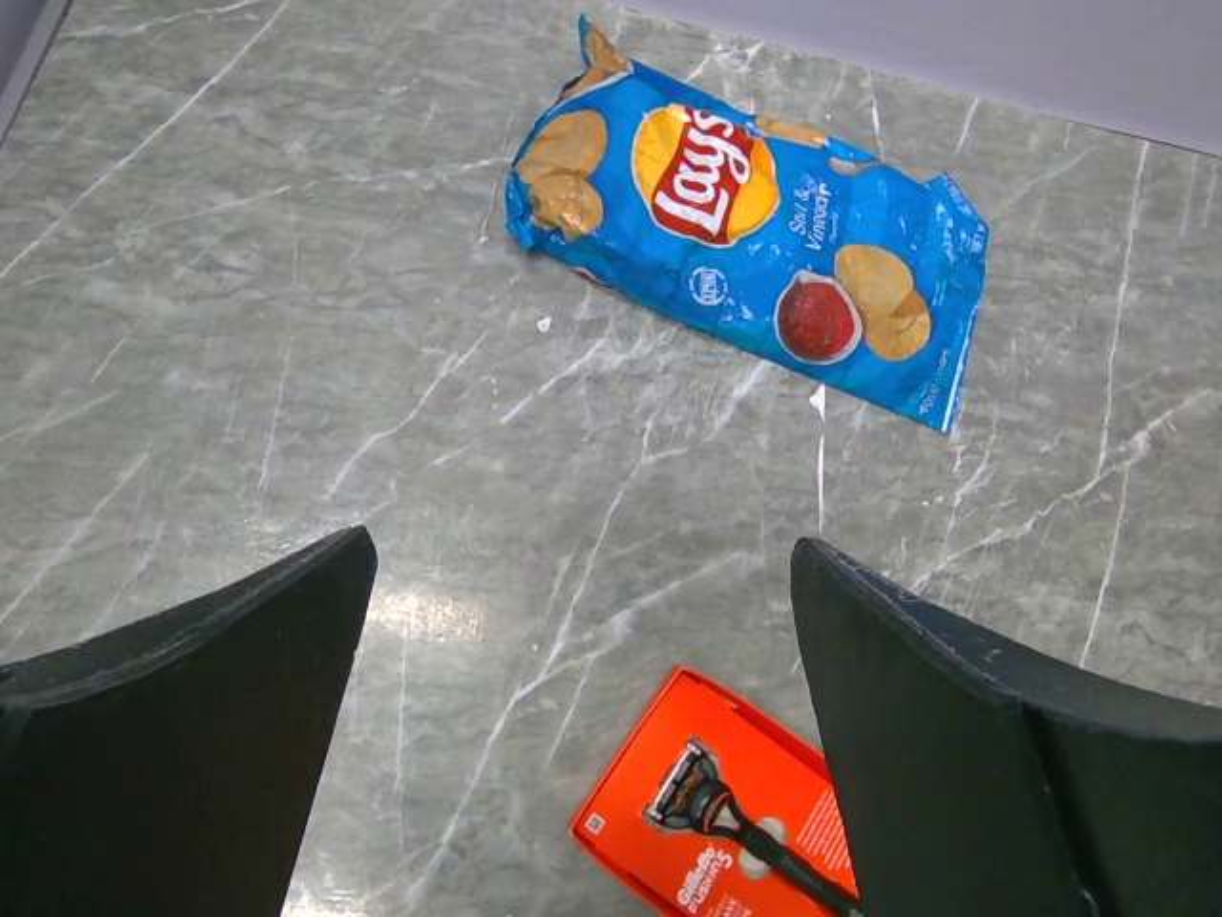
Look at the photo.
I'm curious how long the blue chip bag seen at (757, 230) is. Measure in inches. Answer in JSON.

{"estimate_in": 11.8}

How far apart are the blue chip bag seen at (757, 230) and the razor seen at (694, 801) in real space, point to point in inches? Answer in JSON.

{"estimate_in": 12.7}

